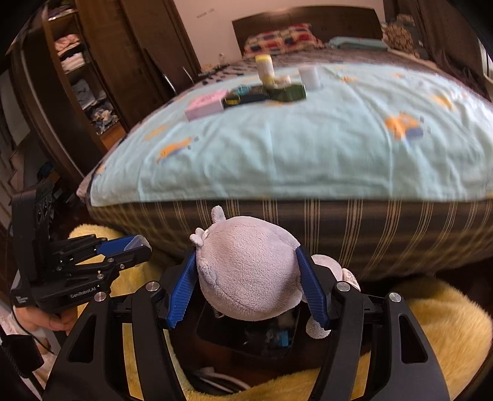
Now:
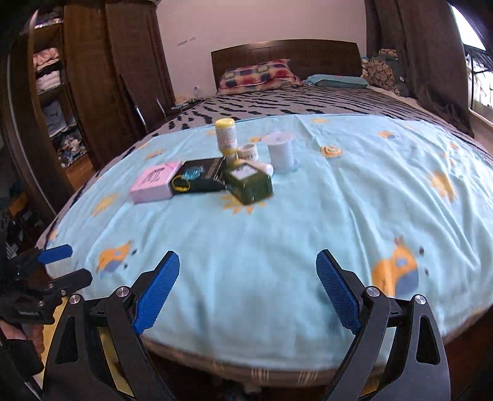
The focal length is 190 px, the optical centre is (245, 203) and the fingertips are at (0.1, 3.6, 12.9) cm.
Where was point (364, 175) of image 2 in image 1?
[374, 88]
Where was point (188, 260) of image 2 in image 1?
[247, 128]
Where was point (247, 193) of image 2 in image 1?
[287, 94]
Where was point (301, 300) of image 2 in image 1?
[337, 133]
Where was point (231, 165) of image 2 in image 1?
[270, 87]
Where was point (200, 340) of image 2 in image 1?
[260, 171]
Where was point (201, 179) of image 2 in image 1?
[249, 95]
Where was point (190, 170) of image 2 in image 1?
[239, 88]
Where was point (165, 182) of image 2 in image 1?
[219, 99]
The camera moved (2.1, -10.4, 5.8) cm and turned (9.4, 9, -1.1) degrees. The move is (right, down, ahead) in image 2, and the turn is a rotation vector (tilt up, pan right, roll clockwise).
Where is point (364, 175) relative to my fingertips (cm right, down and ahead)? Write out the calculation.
Match in image 1: (374, 88)
Lens distortion: too large to triangulate
Depth by eye ≈ 20.2 cm
Right of the camera ≈ 14.7 cm
Down from the camera ≈ -3.4 cm
Offset = (right, down, depth) − fingertips = (14.7, -3.4, 20.2) − (0.1, 3.6, 12.9) = (14.6, -7.0, 7.3) cm
If I closed now, would that point be between the fingertips? no
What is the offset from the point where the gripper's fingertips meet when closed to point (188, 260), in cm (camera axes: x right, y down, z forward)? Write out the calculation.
Match in image 1: (247, 128)
Lens distortion: too large to triangulate
Depth by eye ≈ 16.1 cm
Right of the camera ≈ -5.2 cm
Down from the camera ≈ 5.2 cm
Offset = (right, down, depth) − fingertips = (-5.2, 5.2, 16.1) − (0.1, 3.6, 12.9) = (-5.3, 1.6, 3.2) cm
If I closed now, would that point be between the fingertips? no
